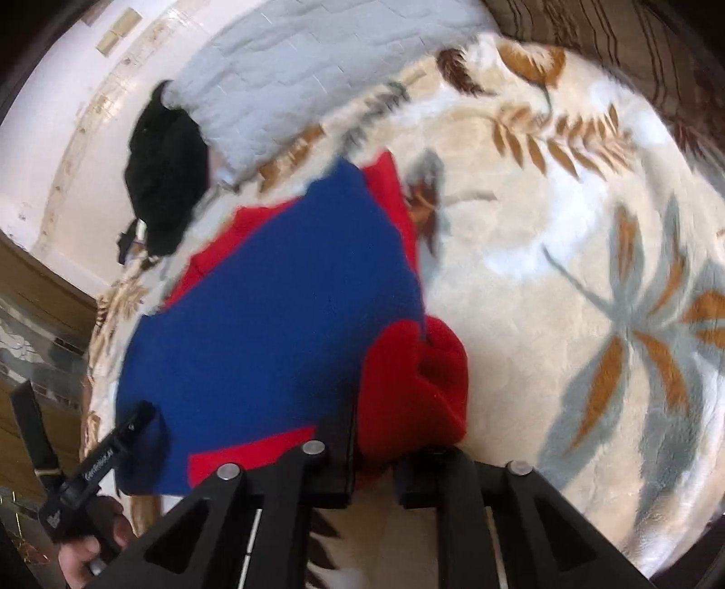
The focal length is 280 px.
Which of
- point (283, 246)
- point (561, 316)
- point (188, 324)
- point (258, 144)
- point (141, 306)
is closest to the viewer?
point (561, 316)

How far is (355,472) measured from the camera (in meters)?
0.074

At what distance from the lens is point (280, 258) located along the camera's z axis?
19.3 centimetres

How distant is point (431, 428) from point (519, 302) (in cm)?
8.2

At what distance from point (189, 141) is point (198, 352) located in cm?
49.9

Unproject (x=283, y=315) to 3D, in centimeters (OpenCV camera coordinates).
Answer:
(-5.0, -0.2, 16.4)

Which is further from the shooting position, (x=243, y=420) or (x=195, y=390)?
(x=195, y=390)

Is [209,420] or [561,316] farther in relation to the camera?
[209,420]

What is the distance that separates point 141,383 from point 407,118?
0.409m

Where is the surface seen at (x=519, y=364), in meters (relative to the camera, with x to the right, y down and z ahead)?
(0.067, 0.020, 0.109)

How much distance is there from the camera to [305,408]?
0.429 ft

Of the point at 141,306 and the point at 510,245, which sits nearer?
the point at 510,245

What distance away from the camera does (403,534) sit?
0.097 meters

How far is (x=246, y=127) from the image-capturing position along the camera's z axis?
30.8cm

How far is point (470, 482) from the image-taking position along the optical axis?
62 millimetres

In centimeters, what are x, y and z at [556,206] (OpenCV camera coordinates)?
(11.6, -6.8, 13.0)

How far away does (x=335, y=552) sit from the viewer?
0.342 ft

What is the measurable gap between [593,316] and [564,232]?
5.4 cm

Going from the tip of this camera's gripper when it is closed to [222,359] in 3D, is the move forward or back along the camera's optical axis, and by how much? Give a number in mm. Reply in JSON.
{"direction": "forward", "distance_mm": 49}

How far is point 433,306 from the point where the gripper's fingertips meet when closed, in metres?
0.058

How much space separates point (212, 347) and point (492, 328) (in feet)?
0.632

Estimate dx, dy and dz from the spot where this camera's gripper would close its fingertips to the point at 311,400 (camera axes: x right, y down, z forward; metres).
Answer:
(-0.028, 0.004, 0.002)

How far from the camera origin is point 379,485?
113mm

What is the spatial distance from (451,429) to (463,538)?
36 mm

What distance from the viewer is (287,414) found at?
0.134 meters

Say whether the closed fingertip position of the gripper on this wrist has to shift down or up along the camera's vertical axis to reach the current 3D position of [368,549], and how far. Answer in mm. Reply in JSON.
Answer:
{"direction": "down", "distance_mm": 74}

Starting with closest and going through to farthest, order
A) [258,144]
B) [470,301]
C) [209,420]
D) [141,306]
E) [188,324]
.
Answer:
[470,301] → [209,420] → [188,324] → [258,144] → [141,306]
